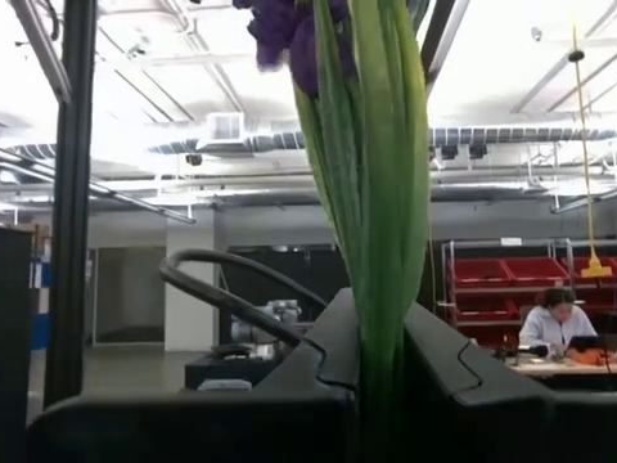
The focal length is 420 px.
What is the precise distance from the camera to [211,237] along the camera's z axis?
17.389 ft

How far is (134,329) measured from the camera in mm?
5269

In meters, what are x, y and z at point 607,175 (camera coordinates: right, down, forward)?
(3.396, -0.637, 4.456)

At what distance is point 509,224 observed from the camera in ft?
15.336

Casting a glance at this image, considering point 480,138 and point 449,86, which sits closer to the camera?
point 449,86

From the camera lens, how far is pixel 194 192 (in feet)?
16.980

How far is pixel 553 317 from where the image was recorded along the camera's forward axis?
3.165 meters

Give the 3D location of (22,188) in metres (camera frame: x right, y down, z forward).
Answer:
(-3.151, -0.476, 4.764)

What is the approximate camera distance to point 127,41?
3.232m

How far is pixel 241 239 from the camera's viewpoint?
5110mm

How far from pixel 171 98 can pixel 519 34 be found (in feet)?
10.182

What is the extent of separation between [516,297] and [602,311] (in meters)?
0.774

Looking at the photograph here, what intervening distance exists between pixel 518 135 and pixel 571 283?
1.623 m

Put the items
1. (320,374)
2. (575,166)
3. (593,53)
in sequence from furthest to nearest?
(575,166), (593,53), (320,374)

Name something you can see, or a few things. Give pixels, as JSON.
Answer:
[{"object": "purple blossoms", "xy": [289, 26]}]

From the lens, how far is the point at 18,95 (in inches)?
150.97

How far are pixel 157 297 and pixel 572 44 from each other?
509.5cm

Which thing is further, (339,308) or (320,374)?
(339,308)
